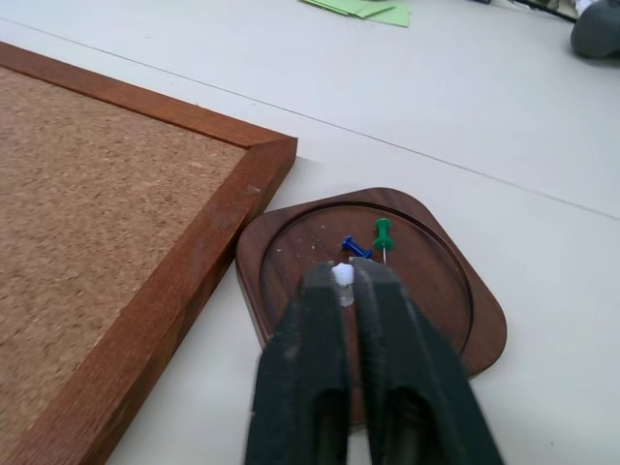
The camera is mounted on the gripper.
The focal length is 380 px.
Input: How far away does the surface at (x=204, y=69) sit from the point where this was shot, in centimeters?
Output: Around 26.3 cm.
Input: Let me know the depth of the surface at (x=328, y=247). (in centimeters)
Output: About 16.0 cm from the camera.
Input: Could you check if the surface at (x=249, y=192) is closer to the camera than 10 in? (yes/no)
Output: Yes
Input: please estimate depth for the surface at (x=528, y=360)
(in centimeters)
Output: Depth: 14.7 cm.
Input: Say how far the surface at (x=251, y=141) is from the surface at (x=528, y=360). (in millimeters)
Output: The distance is about 155 mm.
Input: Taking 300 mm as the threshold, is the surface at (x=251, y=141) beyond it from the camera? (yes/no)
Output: No
